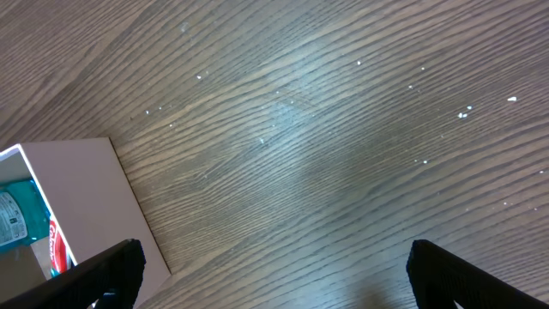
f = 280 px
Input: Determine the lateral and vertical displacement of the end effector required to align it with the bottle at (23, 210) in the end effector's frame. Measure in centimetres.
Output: 29 to the left / 13 down
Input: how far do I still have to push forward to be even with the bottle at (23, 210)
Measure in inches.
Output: 8
